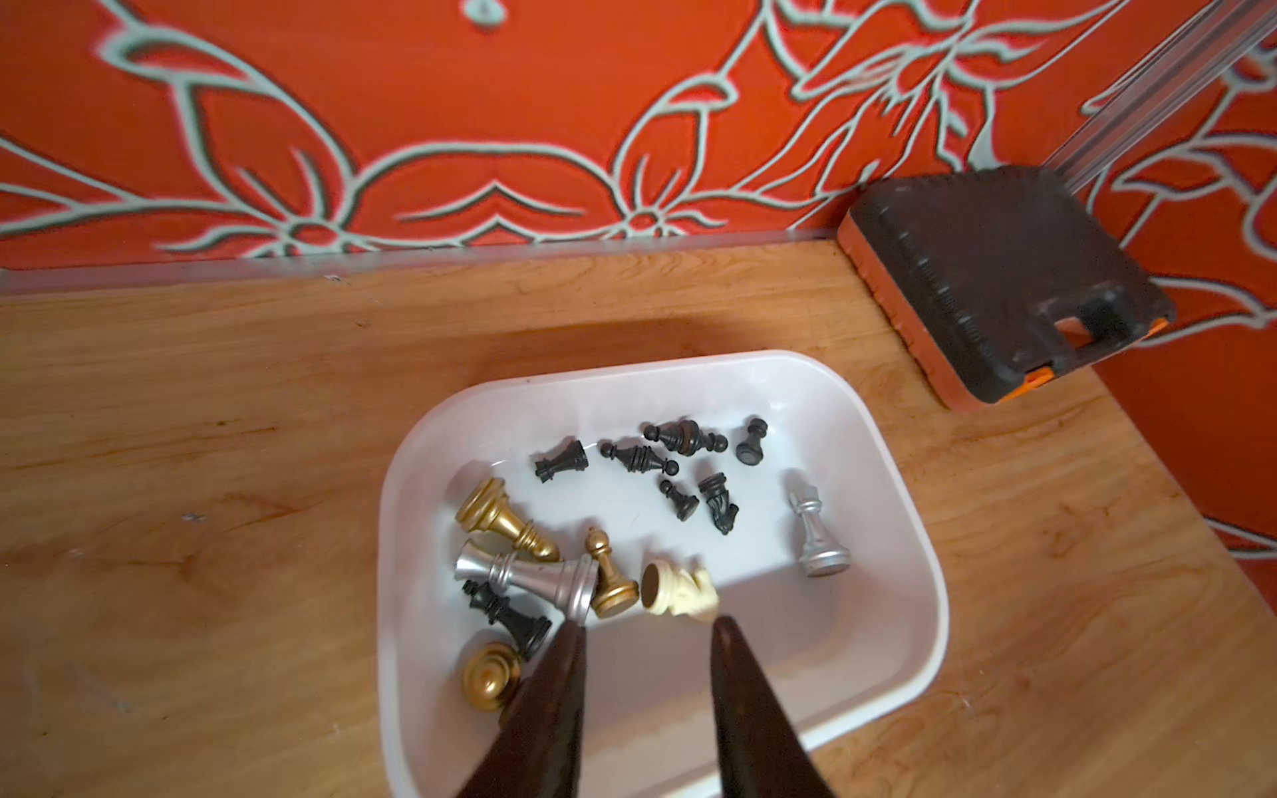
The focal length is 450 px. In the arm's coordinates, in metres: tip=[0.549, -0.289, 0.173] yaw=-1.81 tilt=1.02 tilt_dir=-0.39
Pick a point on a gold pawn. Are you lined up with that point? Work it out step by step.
Gold pawn: pixel (606, 573)
Spot straight below the gripper: (574, 657)
Offset right in the picture ~ 0.011 m
Offset up in the picture ~ 0.034 m
Picture right, in the arm's axes = (cos(yaw), sin(yaw)) = (cos(-1.81), sin(-1.81)) = (-0.237, -0.972)
Picture up, in the arm's axes = (-sin(yaw), cos(yaw)) = (0.972, -0.237)
Move = offset right * picture right + offset up * picture up = 0.011 * (-0.237, -0.972) + 0.034 * (0.972, -0.237) = (0.030, -0.019) m
Goal = tip + move = (0.549, -0.289) + (0.030, -0.019) = (0.579, -0.308) m
Length of the move = sqrt(0.030**2 + (-0.019)**2) = 0.036 m
Lined up (within 0.02 m)? 0.036 >= 0.02, so no
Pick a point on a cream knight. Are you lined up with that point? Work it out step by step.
Cream knight: pixel (680, 586)
Spot straight below the gripper: (574, 657)
Offset right in the picture ~ 0.050 m
Offset up in the picture ~ 0.030 m
Picture right, in the arm's axes = (cos(yaw), sin(yaw)) = (cos(-1.81), sin(-1.81)) = (-0.237, -0.972)
Picture up, in the arm's axes = (-sin(yaw), cos(yaw)) = (0.972, -0.237)
Move = offset right * picture right + offset up * picture up = 0.050 * (-0.237, -0.972) + 0.030 * (0.972, -0.237) = (0.017, -0.056) m
Goal = tip + move = (0.549, -0.289) + (0.017, -0.056) = (0.566, -0.345) m
Length of the move = sqrt(0.017**2 + (-0.056)**2) = 0.059 m
Lined up (within 0.02 m)? 0.059 >= 0.02, so no
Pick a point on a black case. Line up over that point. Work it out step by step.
Black case: pixel (1002, 277)
Spot straight below the gripper: (574, 657)
Offset right in the picture ~ 0.316 m
Offset up in the picture ~ 0.248 m
Picture right, in the arm's axes = (cos(yaw), sin(yaw)) = (cos(-1.81), sin(-1.81)) = (-0.237, -0.972)
Picture up, in the arm's axes = (-sin(yaw), cos(yaw)) = (0.972, -0.237)
Move = offset right * picture right + offset up * picture up = 0.316 * (-0.237, -0.972) + 0.248 * (0.972, -0.237) = (0.166, -0.366) m
Goal = tip + move = (0.549, -0.289) + (0.166, -0.366) = (0.715, -0.655) m
Length of the move = sqrt(0.166**2 + (-0.366)**2) = 0.402 m
Already lined up (within 0.02 m)? 0.402 >= 0.02, so no
